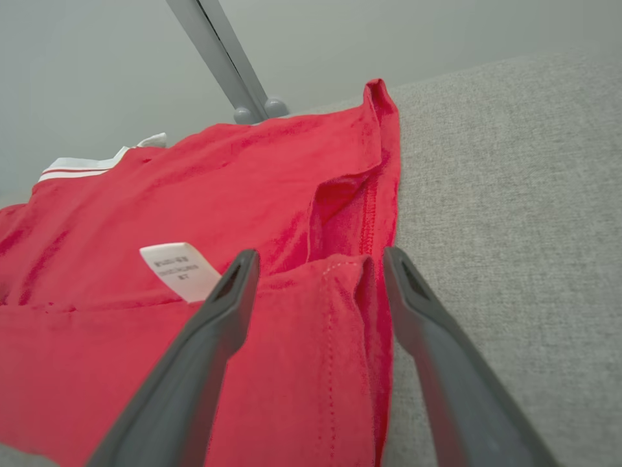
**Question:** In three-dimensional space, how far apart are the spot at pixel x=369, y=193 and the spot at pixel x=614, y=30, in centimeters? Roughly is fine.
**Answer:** ~53 centimeters

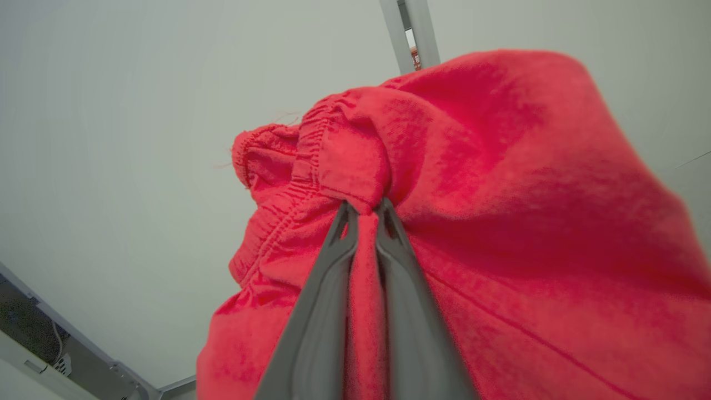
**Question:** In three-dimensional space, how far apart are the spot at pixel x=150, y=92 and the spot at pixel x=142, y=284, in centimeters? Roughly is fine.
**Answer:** ~48 centimeters

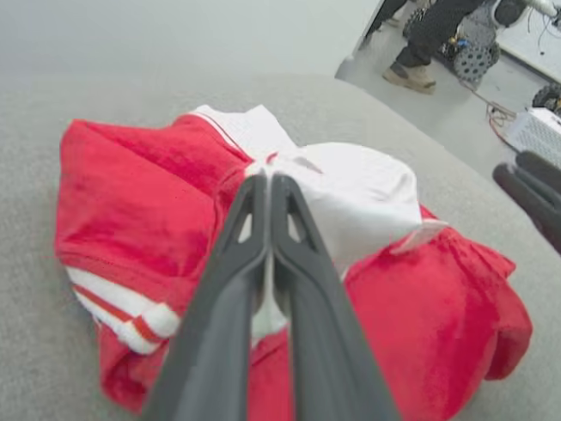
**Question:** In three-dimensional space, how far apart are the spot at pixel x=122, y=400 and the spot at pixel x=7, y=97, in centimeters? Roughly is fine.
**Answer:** ~24 centimeters

